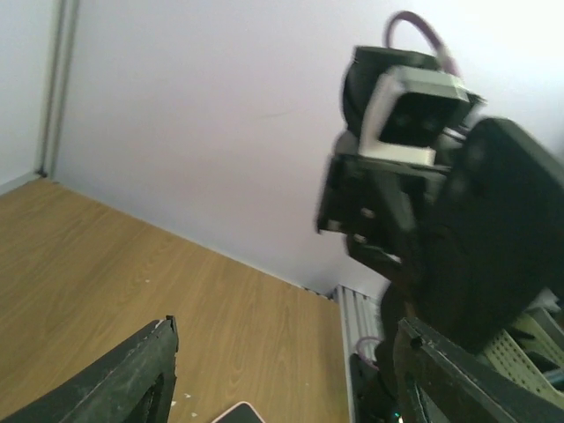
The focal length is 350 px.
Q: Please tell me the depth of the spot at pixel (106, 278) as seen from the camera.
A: ~57.4 centimetres.
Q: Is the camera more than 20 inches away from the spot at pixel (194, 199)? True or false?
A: True.
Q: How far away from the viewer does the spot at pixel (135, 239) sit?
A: ~68.3 centimetres.
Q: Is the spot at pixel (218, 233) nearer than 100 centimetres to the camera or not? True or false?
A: True.
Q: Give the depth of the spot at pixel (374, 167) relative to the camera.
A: ~23.0 centimetres.
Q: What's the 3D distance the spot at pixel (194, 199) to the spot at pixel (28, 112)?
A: ~35.3 centimetres.
